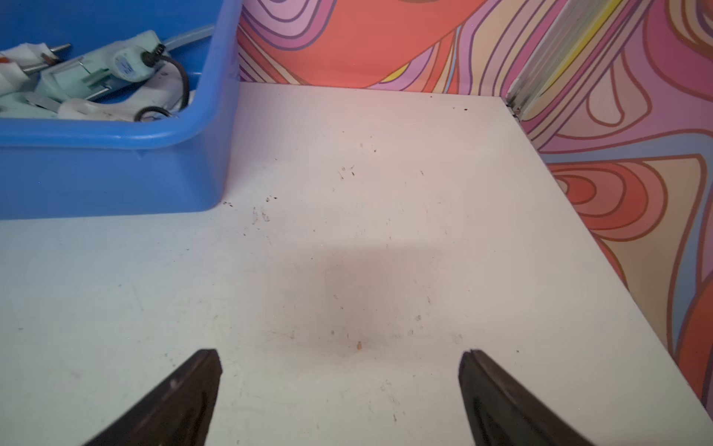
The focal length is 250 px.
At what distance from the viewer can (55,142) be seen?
0.161 meters

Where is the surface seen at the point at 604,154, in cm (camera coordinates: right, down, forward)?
(36.7, -9.0, 35.2)

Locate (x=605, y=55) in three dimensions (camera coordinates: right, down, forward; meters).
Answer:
(0.369, -0.219, 0.353)

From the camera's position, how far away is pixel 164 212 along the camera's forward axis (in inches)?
10.77

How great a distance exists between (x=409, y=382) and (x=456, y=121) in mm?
376

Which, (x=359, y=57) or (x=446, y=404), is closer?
(x=446, y=404)

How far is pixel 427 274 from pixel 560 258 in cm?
17.3

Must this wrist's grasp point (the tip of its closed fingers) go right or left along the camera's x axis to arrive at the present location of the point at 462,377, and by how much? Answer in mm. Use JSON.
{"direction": "right", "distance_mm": 44}

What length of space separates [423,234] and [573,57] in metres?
0.387

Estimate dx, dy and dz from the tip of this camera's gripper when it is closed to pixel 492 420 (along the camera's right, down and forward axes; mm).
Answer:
(47, 8, -15)

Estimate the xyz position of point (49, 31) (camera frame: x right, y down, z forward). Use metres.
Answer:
(-0.407, -0.247, 0.344)

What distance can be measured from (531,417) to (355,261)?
0.207 m

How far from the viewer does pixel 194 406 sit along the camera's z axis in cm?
7.5

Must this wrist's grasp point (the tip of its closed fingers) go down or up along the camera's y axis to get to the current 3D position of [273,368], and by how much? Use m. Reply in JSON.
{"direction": "down", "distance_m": 0.064}

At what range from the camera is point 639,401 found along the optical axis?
0.228 meters

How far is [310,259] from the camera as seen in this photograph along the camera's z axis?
265 mm

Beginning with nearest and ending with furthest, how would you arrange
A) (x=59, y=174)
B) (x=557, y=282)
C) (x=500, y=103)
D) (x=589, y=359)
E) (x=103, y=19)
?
(x=59, y=174)
(x=589, y=359)
(x=557, y=282)
(x=103, y=19)
(x=500, y=103)

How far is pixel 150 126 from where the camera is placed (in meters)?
0.167

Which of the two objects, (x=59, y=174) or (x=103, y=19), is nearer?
(x=59, y=174)

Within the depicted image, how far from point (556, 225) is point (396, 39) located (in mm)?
357

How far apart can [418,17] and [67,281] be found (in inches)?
21.19

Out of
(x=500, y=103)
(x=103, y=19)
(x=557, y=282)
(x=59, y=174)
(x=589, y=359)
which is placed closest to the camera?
(x=59, y=174)

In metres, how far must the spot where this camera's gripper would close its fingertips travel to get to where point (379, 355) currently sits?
0.147

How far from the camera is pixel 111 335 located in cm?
21.1

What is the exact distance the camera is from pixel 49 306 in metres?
0.217

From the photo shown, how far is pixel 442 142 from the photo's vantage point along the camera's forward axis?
1.270ft
